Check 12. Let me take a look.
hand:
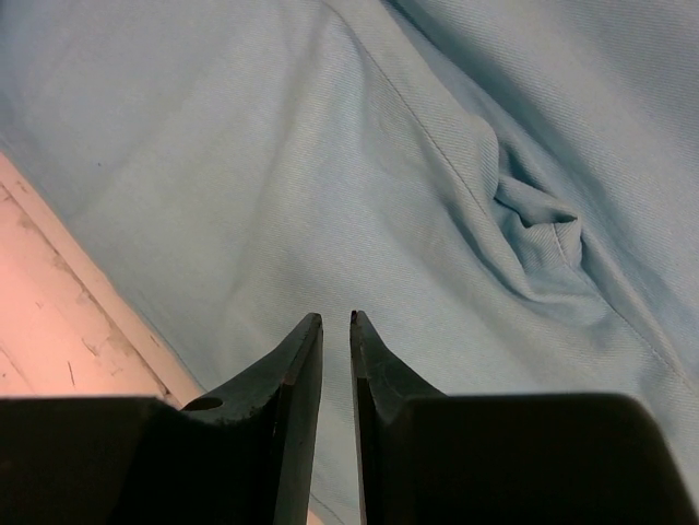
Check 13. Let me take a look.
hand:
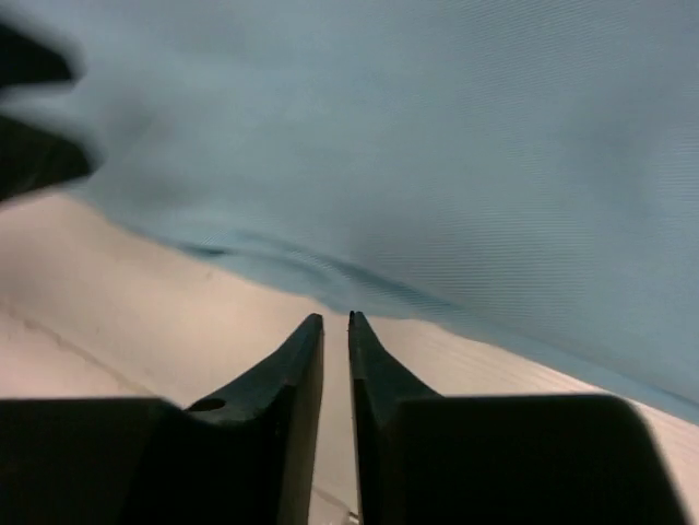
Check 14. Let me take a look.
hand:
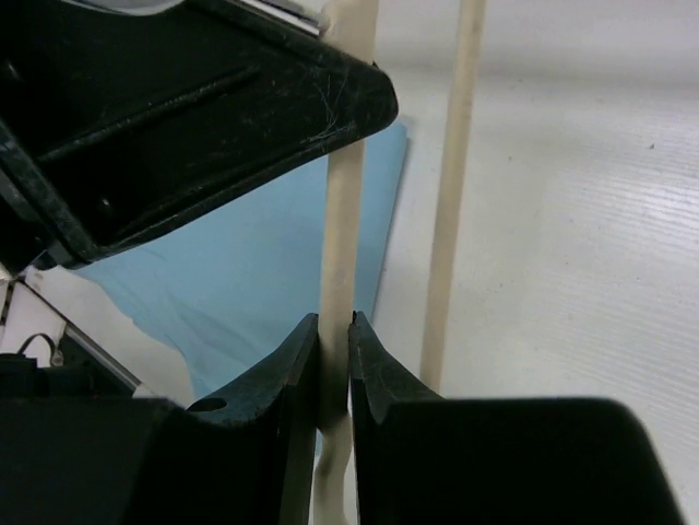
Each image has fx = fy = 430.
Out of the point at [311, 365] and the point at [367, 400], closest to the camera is the point at [367, 400].
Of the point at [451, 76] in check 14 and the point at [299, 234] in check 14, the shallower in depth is the point at [451, 76] in check 14.
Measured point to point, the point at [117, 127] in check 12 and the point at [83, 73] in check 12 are 4.6 centimeters apart.
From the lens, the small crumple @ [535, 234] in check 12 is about 21.8 centimeters away.
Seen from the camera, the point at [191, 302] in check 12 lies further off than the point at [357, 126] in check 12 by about 4.4 centimeters.
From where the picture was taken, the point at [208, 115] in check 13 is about 25.0 centimeters away.
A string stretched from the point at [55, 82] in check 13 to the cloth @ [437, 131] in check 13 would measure 16.2 centimeters.
